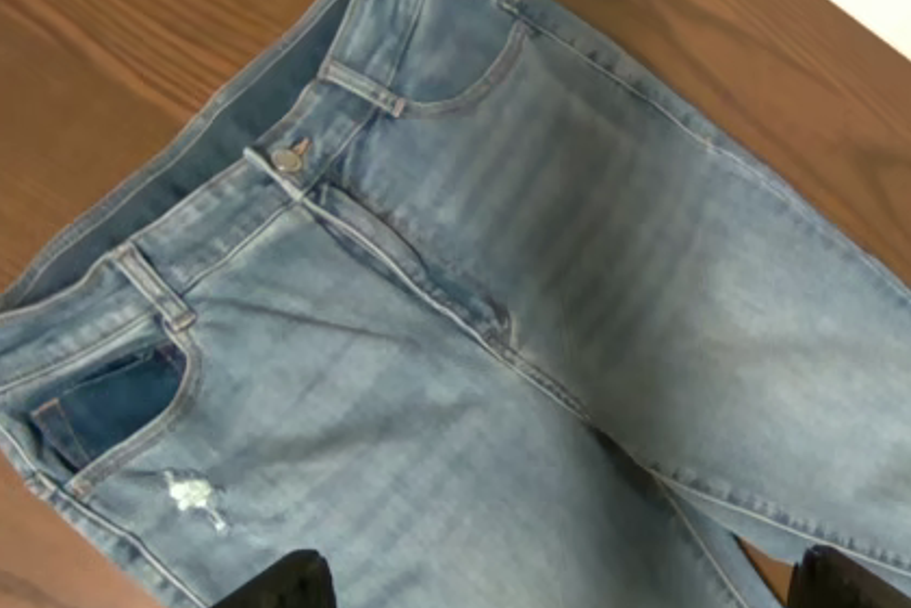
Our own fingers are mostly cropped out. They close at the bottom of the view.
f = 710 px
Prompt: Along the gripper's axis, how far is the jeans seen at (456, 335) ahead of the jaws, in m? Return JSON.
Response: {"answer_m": 0.305}

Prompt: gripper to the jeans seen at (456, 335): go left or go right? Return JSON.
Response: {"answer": "left"}

